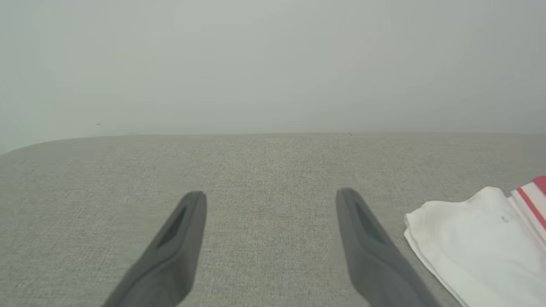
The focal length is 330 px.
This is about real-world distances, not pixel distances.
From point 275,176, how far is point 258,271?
4.69 inches

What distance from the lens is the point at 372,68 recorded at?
0.547 meters

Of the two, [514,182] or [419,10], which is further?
[419,10]

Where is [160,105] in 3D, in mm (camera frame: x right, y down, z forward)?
(-205, -88, 612)

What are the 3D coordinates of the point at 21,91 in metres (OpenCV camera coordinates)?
(-0.469, -0.115, 0.623)

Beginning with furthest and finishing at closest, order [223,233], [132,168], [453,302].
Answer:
[132,168], [223,233], [453,302]

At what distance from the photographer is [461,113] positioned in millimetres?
570

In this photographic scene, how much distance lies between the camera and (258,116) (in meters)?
0.606

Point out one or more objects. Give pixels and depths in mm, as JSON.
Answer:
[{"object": "pale wall", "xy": [288, 32], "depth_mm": 530}]

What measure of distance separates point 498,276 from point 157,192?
27.2 centimetres

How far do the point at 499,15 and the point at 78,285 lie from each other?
627 millimetres

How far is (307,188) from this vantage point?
0.294 meters

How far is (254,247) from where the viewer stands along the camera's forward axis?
0.232 m

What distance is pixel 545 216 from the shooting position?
0.222m

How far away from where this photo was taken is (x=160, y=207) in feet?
0.918

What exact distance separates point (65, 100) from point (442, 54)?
2.205 ft

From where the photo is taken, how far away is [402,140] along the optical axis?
382mm

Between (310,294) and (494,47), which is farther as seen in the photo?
(494,47)
